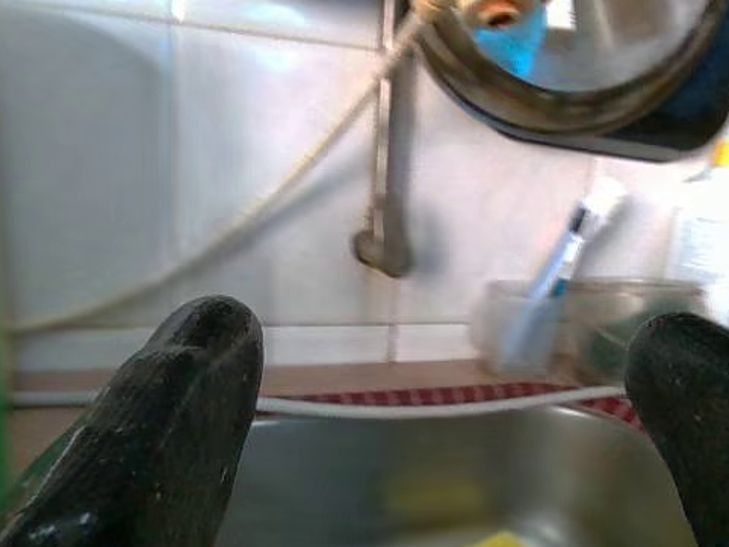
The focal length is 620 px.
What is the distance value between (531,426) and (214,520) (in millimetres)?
471

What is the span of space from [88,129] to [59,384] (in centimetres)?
19.1

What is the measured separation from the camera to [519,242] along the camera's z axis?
0.58m

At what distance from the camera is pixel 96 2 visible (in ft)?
1.49

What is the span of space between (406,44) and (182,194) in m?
0.21

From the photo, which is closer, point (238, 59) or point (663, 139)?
point (238, 59)

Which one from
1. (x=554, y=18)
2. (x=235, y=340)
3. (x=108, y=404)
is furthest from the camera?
(x=554, y=18)

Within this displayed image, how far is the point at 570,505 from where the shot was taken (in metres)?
0.52

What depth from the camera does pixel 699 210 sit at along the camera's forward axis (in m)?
0.55

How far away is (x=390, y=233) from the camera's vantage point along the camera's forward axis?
0.47 meters

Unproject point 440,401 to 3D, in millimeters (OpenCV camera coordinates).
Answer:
(64, 106, 503)

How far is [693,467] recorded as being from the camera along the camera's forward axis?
0.268ft

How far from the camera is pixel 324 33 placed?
0.50 metres

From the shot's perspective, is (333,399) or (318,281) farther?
(318,281)

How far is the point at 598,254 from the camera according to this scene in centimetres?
60.6

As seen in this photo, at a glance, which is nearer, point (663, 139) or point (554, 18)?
point (554, 18)

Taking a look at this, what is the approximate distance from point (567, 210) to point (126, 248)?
398mm

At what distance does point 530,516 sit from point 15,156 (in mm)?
502

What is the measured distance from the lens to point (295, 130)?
1.654ft

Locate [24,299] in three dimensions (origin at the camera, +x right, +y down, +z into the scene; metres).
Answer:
(-0.256, 0.020, 0.479)

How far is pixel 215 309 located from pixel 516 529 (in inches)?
20.05

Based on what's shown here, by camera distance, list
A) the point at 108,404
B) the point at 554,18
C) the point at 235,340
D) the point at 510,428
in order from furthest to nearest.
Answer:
the point at 510,428, the point at 554,18, the point at 235,340, the point at 108,404

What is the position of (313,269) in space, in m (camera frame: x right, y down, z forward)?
(-0.043, -0.004, 0.534)
